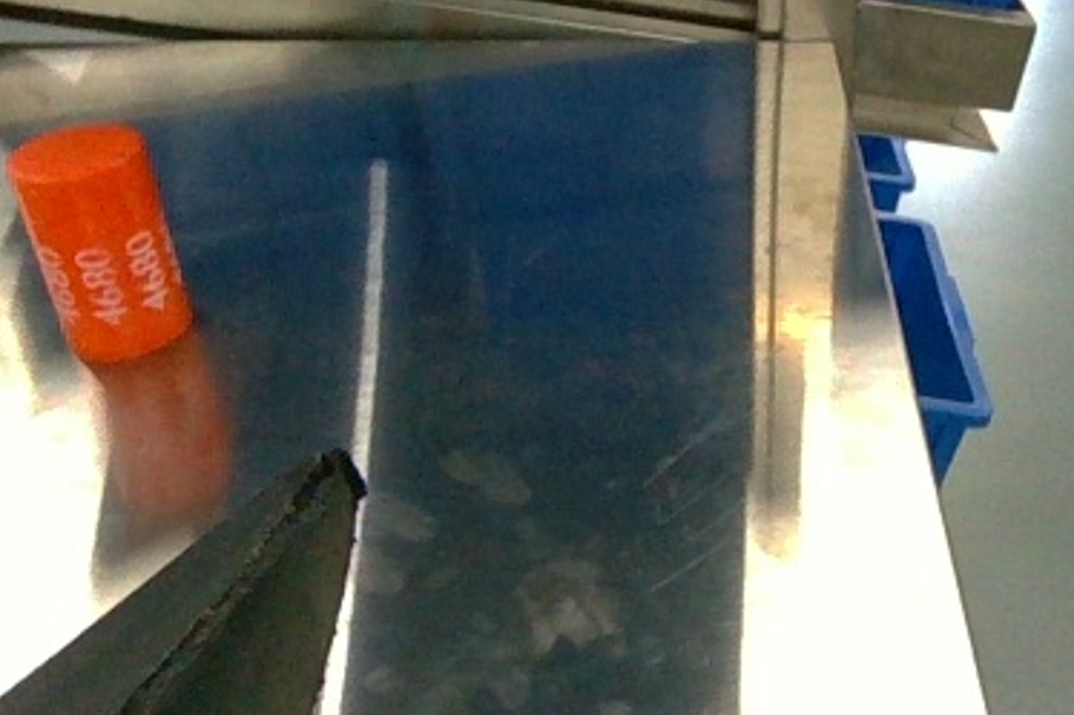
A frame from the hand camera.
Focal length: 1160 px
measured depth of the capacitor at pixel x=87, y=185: 41.3 centimetres
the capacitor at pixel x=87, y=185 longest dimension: 9.1 centimetres
